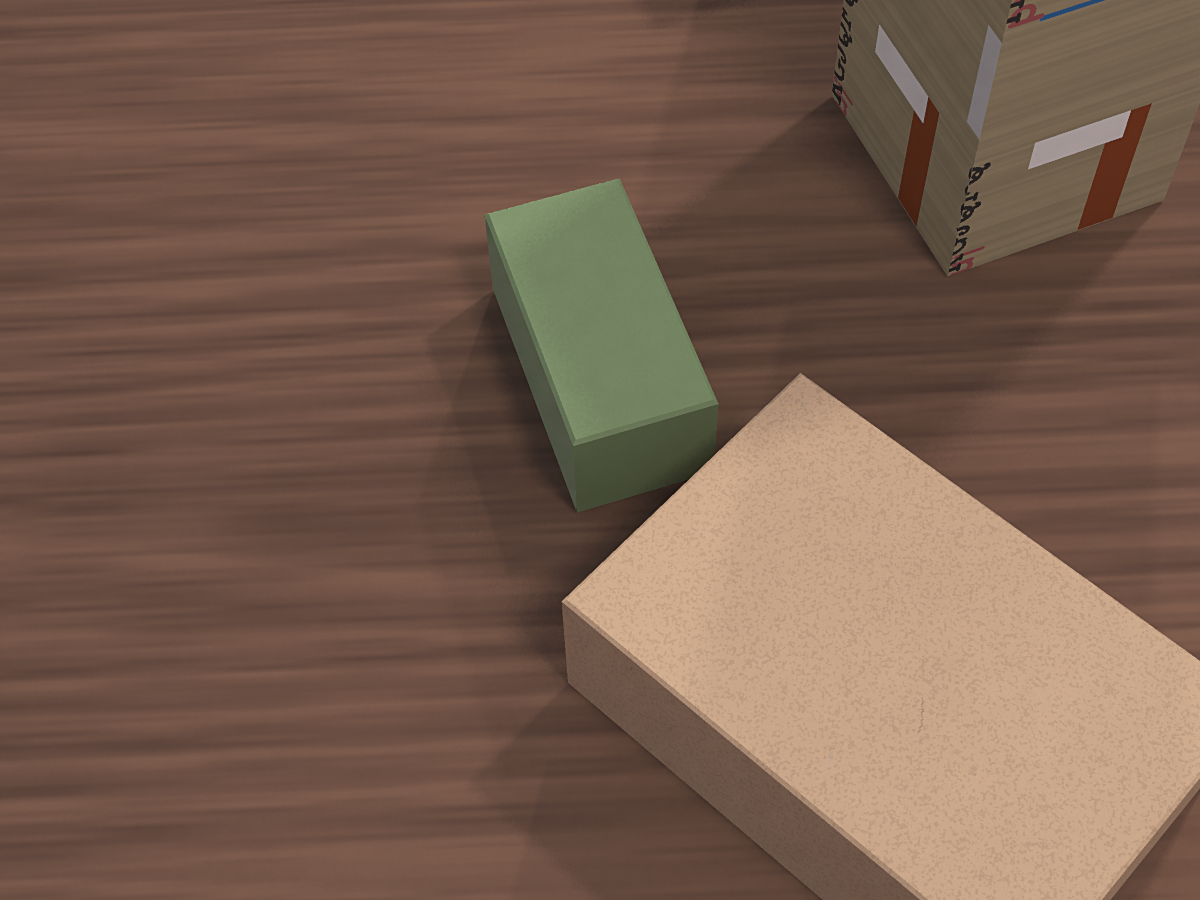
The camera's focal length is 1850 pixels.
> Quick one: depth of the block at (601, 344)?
Approx. 44.3 cm.
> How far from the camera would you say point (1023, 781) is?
Approx. 37.3 cm.
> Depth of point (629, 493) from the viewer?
Approx. 45.7 cm.
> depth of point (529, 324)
Approx. 44.7 cm.
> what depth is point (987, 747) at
Approx. 37.7 cm.
